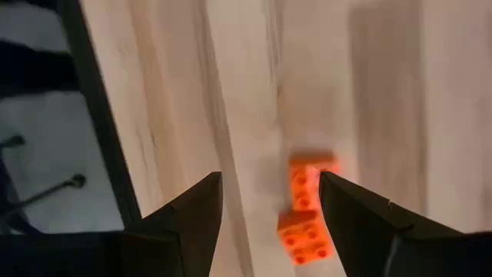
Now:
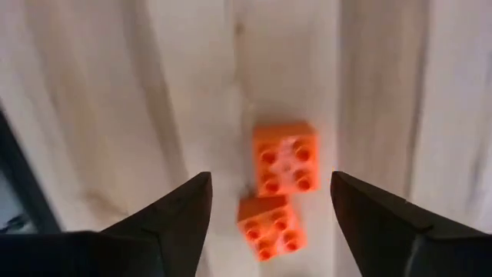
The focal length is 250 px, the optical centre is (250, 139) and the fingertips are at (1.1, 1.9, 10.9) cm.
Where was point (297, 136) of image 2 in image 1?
[324, 164]
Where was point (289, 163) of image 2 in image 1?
[317, 184]
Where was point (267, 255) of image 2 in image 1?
[301, 259]
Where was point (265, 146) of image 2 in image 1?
[298, 171]
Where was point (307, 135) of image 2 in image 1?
[332, 163]
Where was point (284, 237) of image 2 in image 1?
[315, 245]
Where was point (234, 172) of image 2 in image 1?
[275, 193]
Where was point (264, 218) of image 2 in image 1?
[298, 229]
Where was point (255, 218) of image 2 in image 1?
[291, 228]
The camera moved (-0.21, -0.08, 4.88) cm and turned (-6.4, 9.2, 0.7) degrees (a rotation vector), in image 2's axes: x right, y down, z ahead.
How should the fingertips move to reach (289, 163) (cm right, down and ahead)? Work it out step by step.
Match in image 1: (317, 184)
Lens distortion: small
Without the rotation = (317, 184) rotated by (6.4, -9.2, -0.7) degrees = (275, 154)
Disparity in x = 275 − 289 = -14 px
Pixels from centre = 275 − 250 = 25 px
Depth = (focal length × move right − pixels from centre × move ahead) / disparity = (250 × (-0.21) − 25 × 4.88) / (-14) = (-52.5 − 122) / (-14) = -174.5 / (-14) = 12.5 cm
Right of the camera = (x − centre x) × depth / focal length = (289 − 250) × 12.5 / 250 = 1.9 cm
Down from the camera = (y − centre y) × depth / focal length = (163 − 139) × 12.5 / 250 = 1.2 cm
From the fingertips = (right, down, depth) − fingertips = (1.9, 1.2, 12.5) − (1.1, 1.9, 10.9) = (0.8, -0.7, 1.6) cm
Would the fingertips close on that exact spot? no
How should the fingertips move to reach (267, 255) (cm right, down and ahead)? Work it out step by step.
Match in image 1: (301, 259)
Lens distortion: small
Without the rotation = (301, 259) rotated by (6.4, -9.2, -0.7) degrees = (260, 224)
Disparity in y = 224 − 255 = -31 px
Pixels from centre = 224 − 139 = 85 px
Depth = (focal length × move down − pixels from centre × move ahead) / disparity = (250 × (-0.08) − 85 × 4.88) / (-31) = (-20 − 414.8) / (-31) = -434.8 / (-31) = 14.0 cm
Right of the camera = (x − centre x) × depth / focal length = (267 − 250) × 14.0 / 250 = 1.0 cm
Down from the camera = (y − centre y) × depth / focal length = (255 − 139) × 14.0 / 250 = 6.5 cm
From the fingertips = (right, down, depth) − fingertips = (1.0, 6.5, 14.0) − (1.1, 1.9, 10.9) = (-0.1, 4.6, 3.1) cm
Would the fingertips close on that exact spot? no
